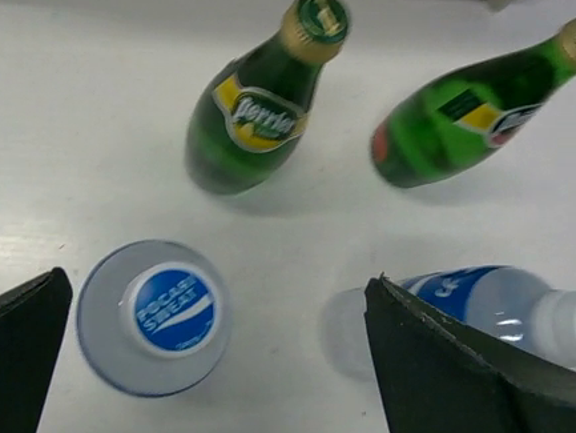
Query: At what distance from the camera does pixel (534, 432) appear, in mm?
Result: About 68 mm from the camera.
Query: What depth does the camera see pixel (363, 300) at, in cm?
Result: Approximately 40.6 cm.
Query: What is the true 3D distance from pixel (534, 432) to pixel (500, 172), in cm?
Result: Looks like 44.7 cm.
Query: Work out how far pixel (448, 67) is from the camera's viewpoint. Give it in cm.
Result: It's about 48.8 cm away.
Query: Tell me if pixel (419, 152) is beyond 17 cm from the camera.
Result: Yes
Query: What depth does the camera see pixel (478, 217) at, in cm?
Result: Close to 46.2 cm.
